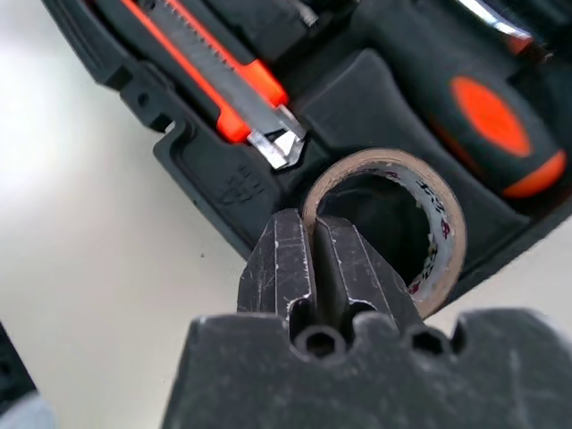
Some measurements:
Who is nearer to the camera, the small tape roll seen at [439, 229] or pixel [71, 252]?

The small tape roll seen at [439, 229]

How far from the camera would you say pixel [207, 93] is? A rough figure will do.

5 inches

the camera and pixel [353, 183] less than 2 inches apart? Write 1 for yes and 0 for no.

0

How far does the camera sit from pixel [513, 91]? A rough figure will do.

4 inches

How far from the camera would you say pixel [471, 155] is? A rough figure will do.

4 inches

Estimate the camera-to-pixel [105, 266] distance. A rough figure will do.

6 inches

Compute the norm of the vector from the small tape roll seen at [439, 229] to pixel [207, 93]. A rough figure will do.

4 inches

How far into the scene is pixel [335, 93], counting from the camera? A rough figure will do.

5 inches

